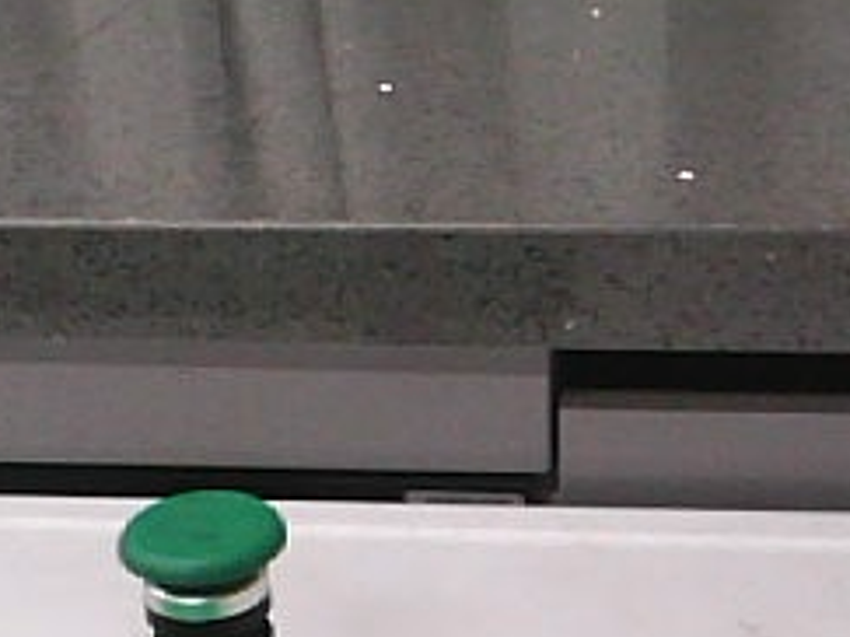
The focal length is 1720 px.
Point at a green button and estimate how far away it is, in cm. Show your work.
Position in the image: (201, 540)
Edge pixels: (120, 540), (285, 540)
Apparent size = 285 - 120 = 165 px
Real size ≈ 3.7 cm
Depth = focal length * real size / apparent size = 1720 * 3.7 / 165 = 38.6 cm
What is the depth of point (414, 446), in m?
0.57
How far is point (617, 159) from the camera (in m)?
0.57
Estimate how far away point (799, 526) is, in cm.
54.2
